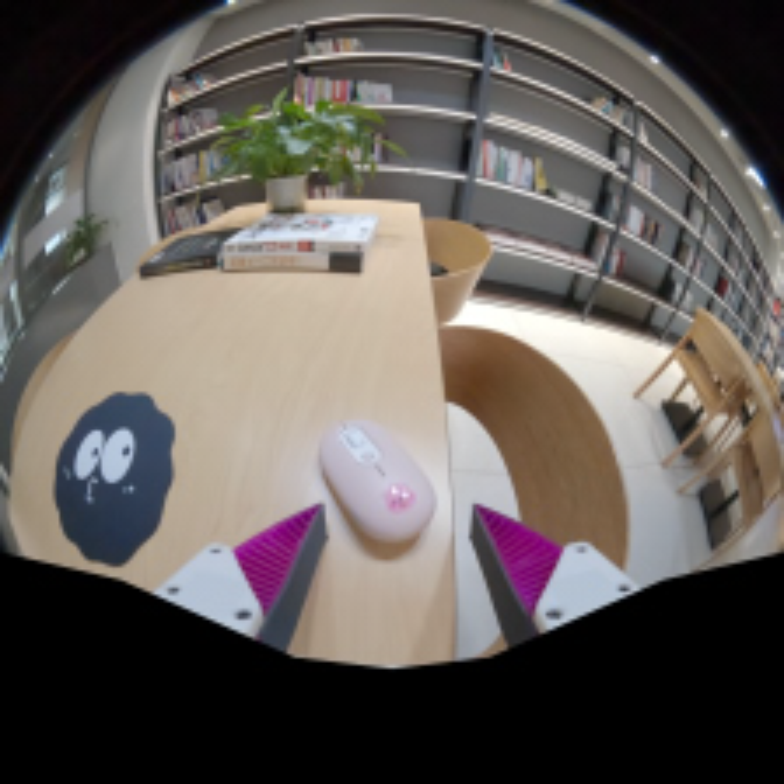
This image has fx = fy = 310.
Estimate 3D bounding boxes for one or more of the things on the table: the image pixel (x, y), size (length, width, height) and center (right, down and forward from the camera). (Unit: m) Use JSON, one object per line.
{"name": "pink computer mouse", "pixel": [379, 484], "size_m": [0.098, 0.054, 0.038], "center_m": [-0.013, 0.062, 0.207]}

